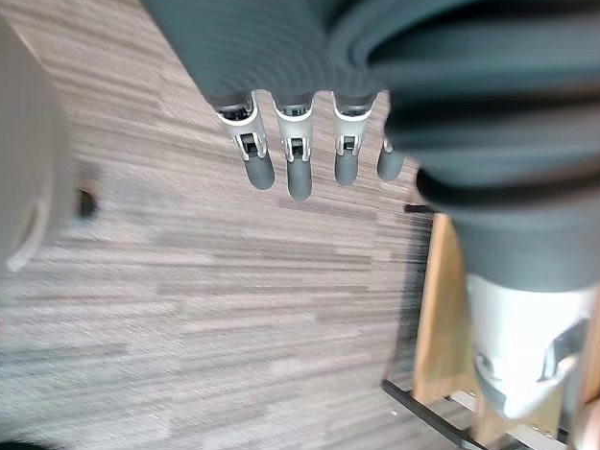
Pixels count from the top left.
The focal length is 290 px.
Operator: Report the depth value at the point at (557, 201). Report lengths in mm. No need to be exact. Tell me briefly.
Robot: Maybe 64 millimeters.
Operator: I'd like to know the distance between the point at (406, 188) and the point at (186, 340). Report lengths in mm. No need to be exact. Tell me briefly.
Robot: ~718 millimeters
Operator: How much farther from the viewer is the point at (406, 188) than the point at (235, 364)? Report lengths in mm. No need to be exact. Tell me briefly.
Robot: 255 millimeters more distance.
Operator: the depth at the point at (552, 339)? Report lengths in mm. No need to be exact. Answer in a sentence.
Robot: The depth is 121 millimeters.
